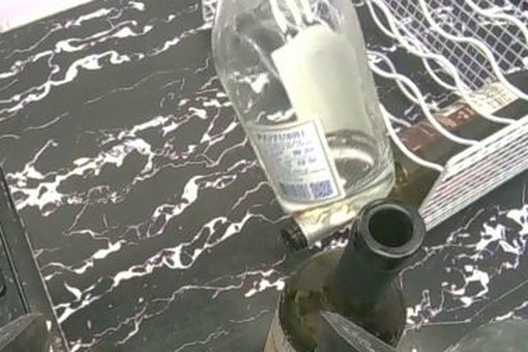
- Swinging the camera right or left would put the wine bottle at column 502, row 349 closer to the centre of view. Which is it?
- right
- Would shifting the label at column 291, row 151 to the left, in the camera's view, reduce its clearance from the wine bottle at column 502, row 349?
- no
